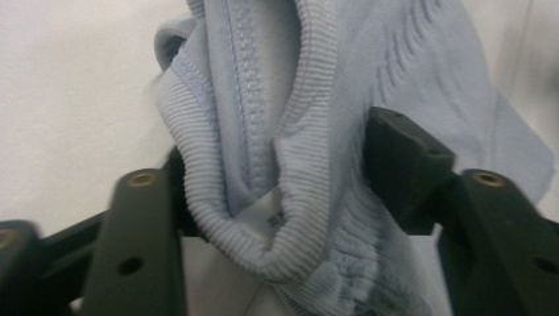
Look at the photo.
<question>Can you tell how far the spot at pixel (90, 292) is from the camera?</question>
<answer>About 3.8 cm.</answer>
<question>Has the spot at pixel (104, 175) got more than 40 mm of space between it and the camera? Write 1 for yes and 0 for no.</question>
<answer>1</answer>
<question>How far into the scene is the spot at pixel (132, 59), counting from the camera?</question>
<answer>About 10.7 cm.</answer>
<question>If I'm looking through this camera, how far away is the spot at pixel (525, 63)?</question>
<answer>About 22.6 cm.</answer>
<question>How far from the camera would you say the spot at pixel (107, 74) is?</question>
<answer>About 10.2 cm.</answer>
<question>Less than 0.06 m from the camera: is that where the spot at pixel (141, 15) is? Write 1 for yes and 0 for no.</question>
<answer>0</answer>
